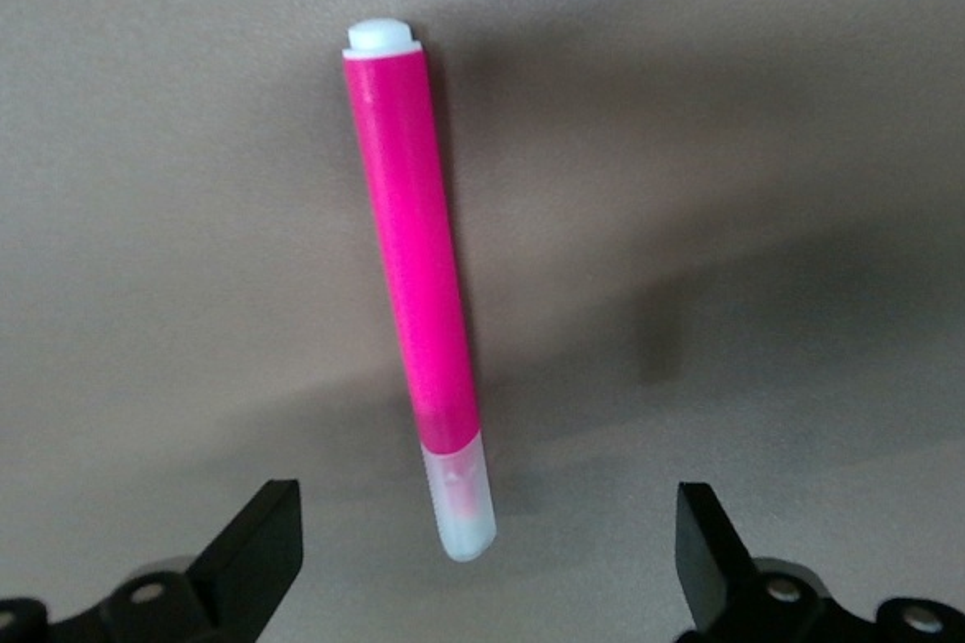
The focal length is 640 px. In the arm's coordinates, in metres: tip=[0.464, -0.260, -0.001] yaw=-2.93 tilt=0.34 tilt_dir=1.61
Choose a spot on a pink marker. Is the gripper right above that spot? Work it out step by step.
Pink marker: at (385, 68)
Going straight down, the gripper lands at: (491, 494)
Error right in the image ≈ -0.015 m
Error up in the image ≈ 0.107 m
Image right, in the arm's axes = (cos(yaw), sin(yaw)) = (cos(-2.93), sin(-2.93)) = (-0.978, -0.210)
Image up, in the arm's axes = (-sin(yaw), cos(yaw)) = (0.210, -0.978)
Move = error right * image right + error up * image up = -0.015 * (-0.978, -0.210) + 0.107 * (0.210, -0.978) = (0.037, -0.101) m
Goal = tip + move = (0.464, -0.260) + (0.037, -0.101) = (0.501, -0.361) m
Distance to move = sqrt(0.037^2 + (-0.101)^2) = 0.108 m
Lined up (within 0.02 m)? 0.108 >= 0.02, so no
